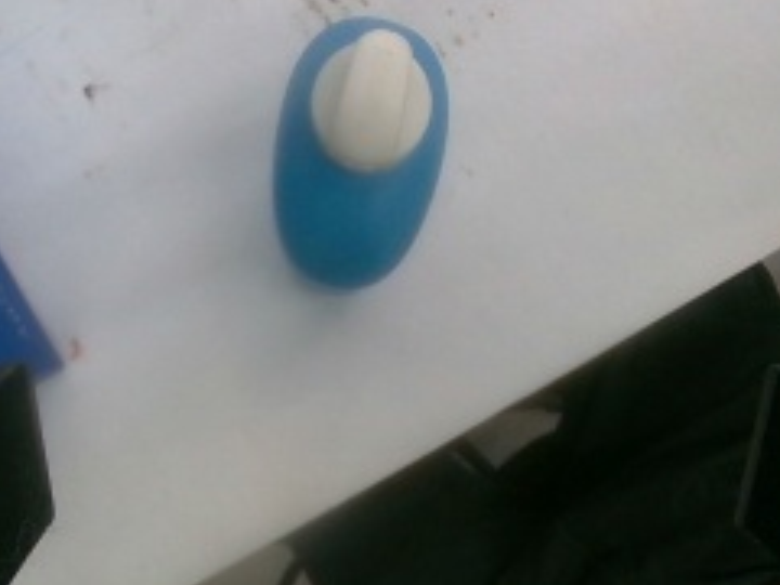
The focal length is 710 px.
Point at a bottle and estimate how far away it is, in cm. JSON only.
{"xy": [355, 157], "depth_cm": 19.4}
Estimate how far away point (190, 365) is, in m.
0.383
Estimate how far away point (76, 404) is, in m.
0.383
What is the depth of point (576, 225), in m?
0.383
